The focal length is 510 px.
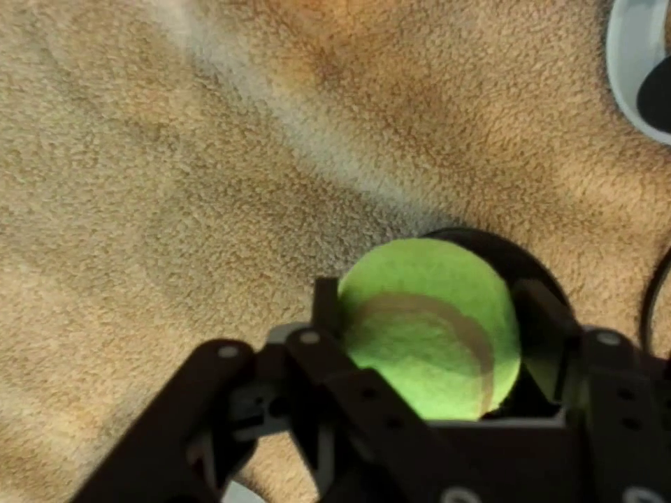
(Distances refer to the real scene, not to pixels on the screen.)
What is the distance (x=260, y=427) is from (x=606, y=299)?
0.19 meters

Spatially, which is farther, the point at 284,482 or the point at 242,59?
the point at 284,482

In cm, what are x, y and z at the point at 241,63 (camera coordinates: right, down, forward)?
(-4.1, -8.2, 22.3)

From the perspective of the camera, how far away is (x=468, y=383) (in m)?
0.14

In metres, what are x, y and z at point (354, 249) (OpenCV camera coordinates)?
(0.009, -0.001, 0.236)

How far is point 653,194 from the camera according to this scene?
0.771 ft

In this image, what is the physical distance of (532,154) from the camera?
234 mm

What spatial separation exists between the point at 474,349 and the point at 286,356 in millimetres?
56

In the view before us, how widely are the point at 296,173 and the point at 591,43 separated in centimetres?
14.3

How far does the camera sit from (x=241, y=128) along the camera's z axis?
229 mm

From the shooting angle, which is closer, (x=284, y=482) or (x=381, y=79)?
(x=381, y=79)

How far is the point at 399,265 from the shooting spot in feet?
0.51

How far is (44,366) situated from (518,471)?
0.23m

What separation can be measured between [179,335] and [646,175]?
0.739 ft

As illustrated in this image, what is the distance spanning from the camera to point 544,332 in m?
0.14

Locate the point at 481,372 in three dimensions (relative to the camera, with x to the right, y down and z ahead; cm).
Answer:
(4.1, 3.4, 14.4)

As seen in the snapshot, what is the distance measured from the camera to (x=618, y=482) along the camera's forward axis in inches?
2.85

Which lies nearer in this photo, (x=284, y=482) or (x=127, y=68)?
(x=127, y=68)

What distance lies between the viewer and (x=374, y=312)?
0.15m

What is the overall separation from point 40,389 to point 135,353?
0.05 meters

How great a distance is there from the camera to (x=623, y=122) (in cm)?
23.4
